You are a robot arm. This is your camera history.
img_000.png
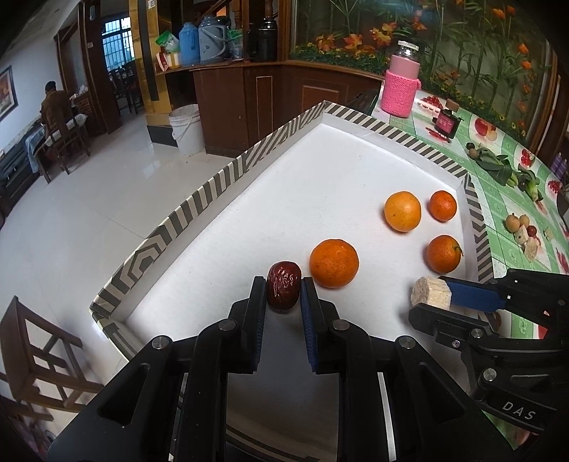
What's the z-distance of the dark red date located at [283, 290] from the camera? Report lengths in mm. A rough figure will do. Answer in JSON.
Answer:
{"answer_mm": 115}
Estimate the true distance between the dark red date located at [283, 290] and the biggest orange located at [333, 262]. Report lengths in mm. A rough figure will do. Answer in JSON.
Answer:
{"answer_mm": 33}
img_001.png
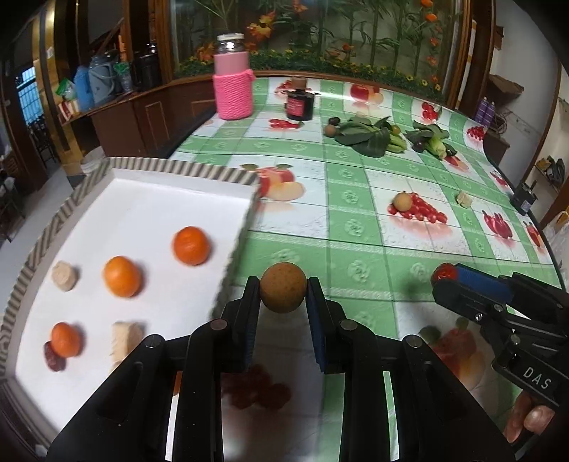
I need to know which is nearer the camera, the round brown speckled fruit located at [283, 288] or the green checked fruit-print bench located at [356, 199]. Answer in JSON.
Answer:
{"answer": "round brown speckled fruit"}
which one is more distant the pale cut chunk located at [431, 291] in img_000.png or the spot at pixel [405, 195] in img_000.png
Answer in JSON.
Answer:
{"answer": "spot at pixel [405, 195] in img_000.png"}
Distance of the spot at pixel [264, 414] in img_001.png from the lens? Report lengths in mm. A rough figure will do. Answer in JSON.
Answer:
{"answer_mm": 108}
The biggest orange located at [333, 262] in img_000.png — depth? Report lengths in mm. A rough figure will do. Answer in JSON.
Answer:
{"answer_mm": 123}
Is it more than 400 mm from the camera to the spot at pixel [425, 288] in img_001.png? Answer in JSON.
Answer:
{"answer": false}
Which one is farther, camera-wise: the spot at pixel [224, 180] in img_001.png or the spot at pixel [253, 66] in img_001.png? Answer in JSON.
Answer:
{"answer": "spot at pixel [253, 66] in img_001.png"}
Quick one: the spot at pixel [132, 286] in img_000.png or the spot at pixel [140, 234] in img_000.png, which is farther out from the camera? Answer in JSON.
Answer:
{"answer": "spot at pixel [140, 234] in img_000.png"}
